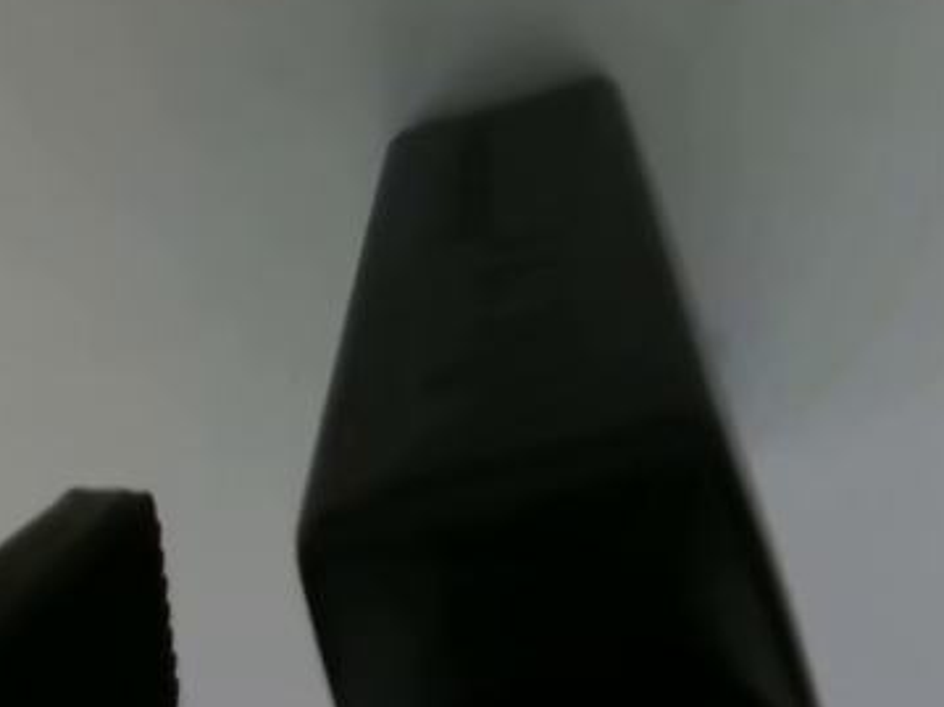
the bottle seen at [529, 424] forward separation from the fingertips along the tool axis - 0.8cm.
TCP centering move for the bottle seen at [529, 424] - 1.2cm left, then 0.5cm up.
